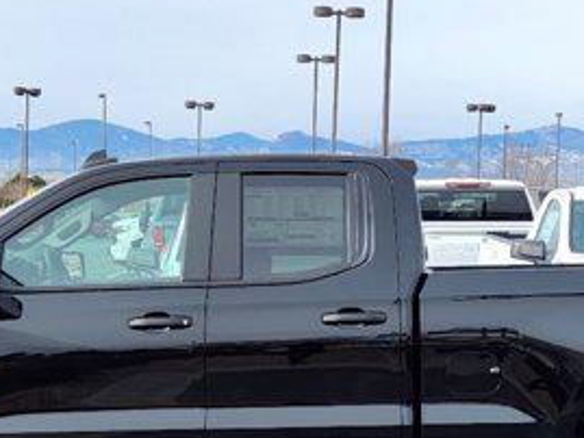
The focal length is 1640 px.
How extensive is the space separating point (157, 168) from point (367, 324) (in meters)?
1.18

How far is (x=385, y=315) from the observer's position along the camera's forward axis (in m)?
6.94

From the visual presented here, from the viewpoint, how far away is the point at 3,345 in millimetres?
6919

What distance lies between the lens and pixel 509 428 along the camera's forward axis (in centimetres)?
692

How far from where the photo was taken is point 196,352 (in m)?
6.91

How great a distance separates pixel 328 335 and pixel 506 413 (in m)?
0.83

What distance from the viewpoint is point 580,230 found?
14.4 m

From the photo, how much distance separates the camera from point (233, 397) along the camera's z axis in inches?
272

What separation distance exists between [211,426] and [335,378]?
1.84 ft

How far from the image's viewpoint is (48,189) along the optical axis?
7180 millimetres

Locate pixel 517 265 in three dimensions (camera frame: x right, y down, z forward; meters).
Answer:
(0.98, 0.20, 7.08)

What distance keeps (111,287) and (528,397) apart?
1.85 meters

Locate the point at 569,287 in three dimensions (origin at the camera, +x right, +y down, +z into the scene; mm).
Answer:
(1182, 291, 6959)

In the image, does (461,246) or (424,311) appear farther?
(461,246)

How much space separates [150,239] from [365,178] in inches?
38.9

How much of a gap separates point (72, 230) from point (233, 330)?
0.86 m

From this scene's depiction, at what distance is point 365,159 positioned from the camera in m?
7.34

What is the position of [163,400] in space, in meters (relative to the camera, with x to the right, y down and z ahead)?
(-0.54, 0.77, 6.92)

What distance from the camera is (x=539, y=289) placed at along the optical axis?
22.8ft

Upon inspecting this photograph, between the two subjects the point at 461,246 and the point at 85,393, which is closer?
the point at 85,393
